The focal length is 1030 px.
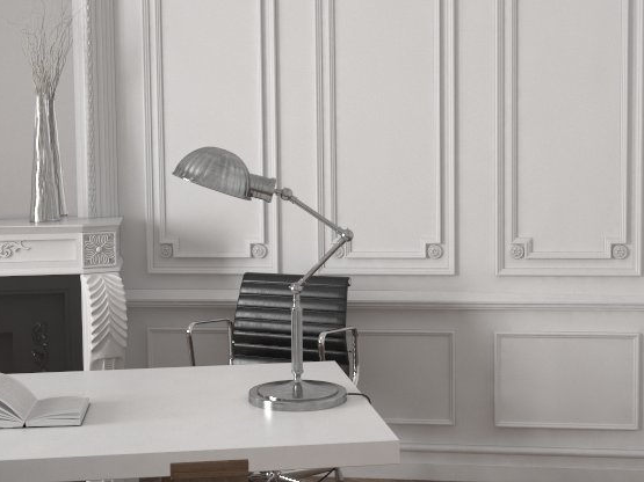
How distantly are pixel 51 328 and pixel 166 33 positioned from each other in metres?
1.36

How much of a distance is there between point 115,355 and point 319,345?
0.90 m

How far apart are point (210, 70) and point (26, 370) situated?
4.89 feet

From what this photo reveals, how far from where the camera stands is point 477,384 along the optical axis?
14.5 feet

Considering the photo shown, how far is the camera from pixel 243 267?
448 cm

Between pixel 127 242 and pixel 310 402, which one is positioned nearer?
pixel 310 402

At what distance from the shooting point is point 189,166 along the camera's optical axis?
2681 mm

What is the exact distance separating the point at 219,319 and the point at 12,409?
1.64m

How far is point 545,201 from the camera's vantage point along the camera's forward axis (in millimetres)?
4303

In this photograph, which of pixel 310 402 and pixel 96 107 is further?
pixel 96 107

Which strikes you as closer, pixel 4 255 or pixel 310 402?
pixel 310 402

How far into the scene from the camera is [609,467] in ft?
14.3

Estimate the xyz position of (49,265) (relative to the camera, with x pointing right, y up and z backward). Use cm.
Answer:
(-109, -10, -408)

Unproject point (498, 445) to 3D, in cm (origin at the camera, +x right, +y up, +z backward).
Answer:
(75, -87, -442)

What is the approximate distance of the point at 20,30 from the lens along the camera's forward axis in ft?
14.2

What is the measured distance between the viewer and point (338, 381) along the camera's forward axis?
3.03 meters

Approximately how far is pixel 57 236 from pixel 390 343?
1470 millimetres

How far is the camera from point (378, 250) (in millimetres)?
4403

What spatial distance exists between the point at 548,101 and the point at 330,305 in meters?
1.25

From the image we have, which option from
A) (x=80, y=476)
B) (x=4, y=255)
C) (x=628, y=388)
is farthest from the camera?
(x=628, y=388)

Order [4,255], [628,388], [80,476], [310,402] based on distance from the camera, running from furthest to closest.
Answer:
[628,388] > [4,255] > [310,402] > [80,476]

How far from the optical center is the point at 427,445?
4439 mm

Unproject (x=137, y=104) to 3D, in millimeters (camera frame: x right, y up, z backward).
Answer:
(-810, 599, -4466)
